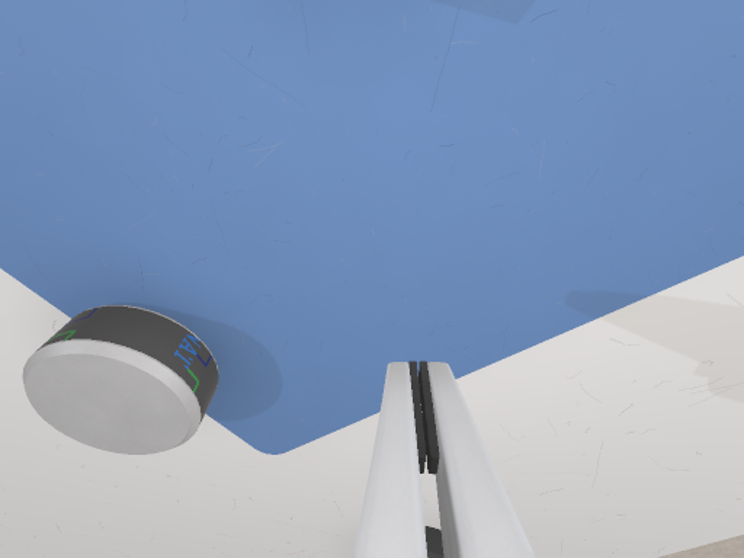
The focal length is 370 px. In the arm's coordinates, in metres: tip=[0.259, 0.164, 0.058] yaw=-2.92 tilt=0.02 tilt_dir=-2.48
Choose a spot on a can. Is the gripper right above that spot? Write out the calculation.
Can: pixel (122, 379)
Going straight down, the gripper lands at: (402, 250)
Error right in the image ≈ -0.132 m
Error up in the image ≈ -0.048 m
Image right, in the arm's axes = (cos(yaw), sin(yaw)) = (cos(-2.92), sin(-2.92)) = (-0.976, -0.220)
Image up, in the arm's axes = (-sin(yaw), cos(yaw)) = (0.220, -0.976)
Move = error right × image right + error up × image up = -0.132 × (-0.976, -0.220) + (-0.048) × (0.220, -0.976) = (0.118, 0.076) m
New position = tip + move = (0.259, 0.164) + (0.118, 0.076) = (0.377, 0.240) m
Length of the move = √(0.118² + 0.076²) = 0.140 m
Lined up (within 0.02 m)? 0.140 ≥ 0.02, so no
